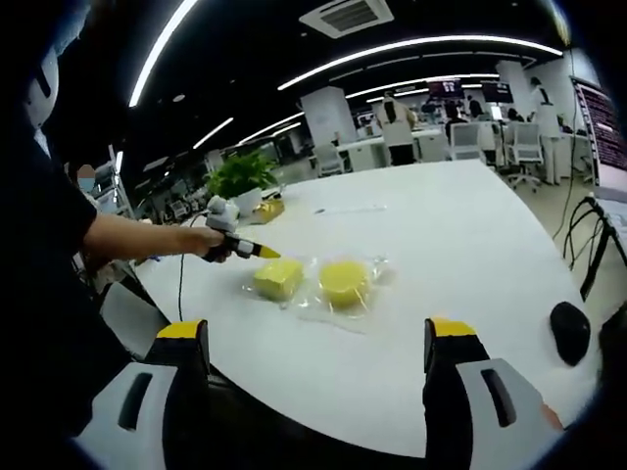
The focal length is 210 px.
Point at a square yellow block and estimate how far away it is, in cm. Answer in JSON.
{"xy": [277, 279], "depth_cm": 37.6}
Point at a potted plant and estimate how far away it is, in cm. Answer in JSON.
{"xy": [240, 180], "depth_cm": 91.3}
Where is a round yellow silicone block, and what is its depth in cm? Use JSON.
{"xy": [345, 284], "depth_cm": 31.0}
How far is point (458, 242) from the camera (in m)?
0.348
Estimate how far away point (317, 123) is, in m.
5.204
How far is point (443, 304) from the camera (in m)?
0.246
